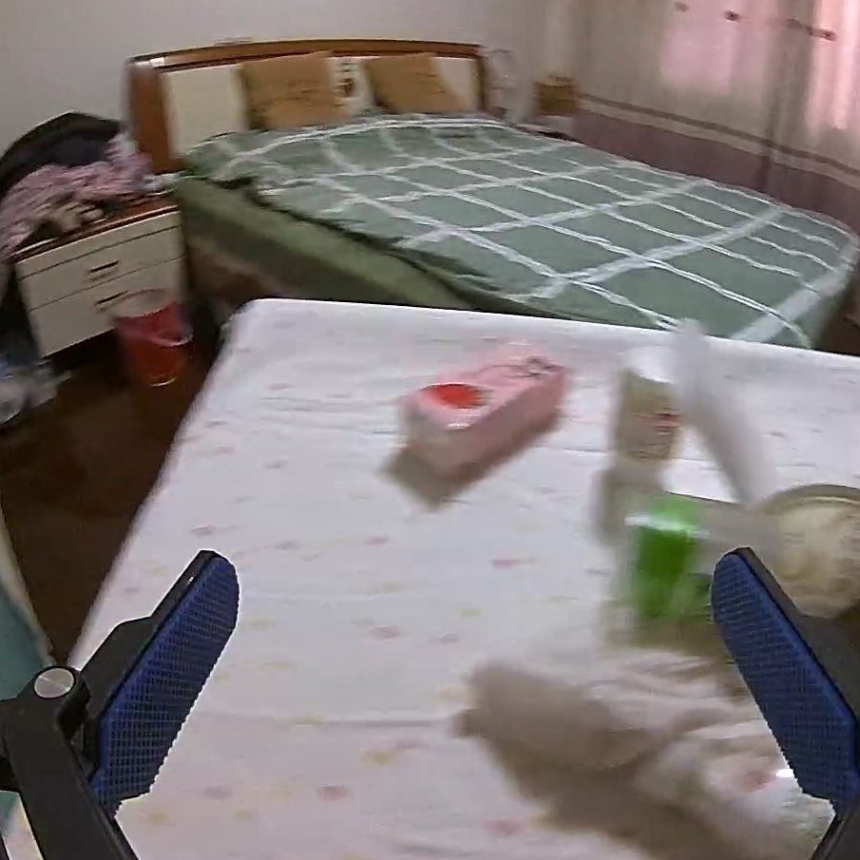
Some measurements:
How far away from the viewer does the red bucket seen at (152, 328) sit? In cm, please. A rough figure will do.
163 cm
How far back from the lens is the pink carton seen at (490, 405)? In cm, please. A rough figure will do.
36 cm
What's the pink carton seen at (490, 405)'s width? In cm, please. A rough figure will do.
6 cm
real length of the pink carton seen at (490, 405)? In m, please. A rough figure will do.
0.12 m
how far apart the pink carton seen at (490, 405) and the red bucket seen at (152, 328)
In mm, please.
1624 mm
